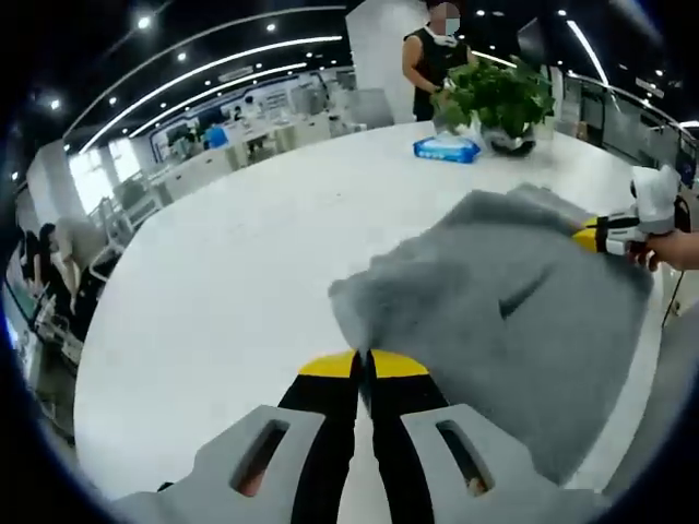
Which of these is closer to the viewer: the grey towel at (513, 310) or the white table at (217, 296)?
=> grey towel
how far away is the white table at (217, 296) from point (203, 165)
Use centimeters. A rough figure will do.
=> 228
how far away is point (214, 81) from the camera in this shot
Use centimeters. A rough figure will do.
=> 357
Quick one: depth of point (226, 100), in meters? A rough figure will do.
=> 4.00
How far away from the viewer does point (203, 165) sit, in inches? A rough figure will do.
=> 71
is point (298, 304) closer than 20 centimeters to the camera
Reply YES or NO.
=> NO
